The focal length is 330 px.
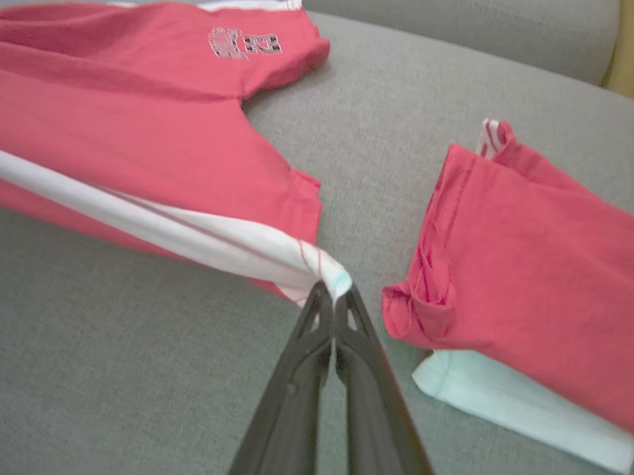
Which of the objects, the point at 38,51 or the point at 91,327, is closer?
the point at 91,327

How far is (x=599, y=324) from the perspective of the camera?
0.189 m

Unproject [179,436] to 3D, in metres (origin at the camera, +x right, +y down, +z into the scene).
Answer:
(-0.081, 0.117, 0.184)

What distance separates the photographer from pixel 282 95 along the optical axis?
0.307 m

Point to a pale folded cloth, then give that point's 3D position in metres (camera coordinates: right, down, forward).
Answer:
(520, 409), at (0.120, 0.101, 0.177)

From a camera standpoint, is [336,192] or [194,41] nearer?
[336,192]

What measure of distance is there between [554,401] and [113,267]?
0.296 meters

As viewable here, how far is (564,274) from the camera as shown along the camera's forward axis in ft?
0.666

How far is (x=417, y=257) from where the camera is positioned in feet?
0.698

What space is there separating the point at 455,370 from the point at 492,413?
0.031 metres

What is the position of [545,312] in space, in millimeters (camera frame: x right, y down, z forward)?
(144, 47, 195)

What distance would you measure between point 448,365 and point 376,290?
0.064 metres

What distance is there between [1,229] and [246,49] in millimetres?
242

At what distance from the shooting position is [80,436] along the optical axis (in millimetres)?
187

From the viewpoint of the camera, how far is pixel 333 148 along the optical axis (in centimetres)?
27.6

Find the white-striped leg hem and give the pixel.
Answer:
(329, 277)

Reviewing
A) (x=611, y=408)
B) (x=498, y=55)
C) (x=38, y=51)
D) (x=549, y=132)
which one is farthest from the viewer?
(x=498, y=55)

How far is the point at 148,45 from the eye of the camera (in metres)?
0.296

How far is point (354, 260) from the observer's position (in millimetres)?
226
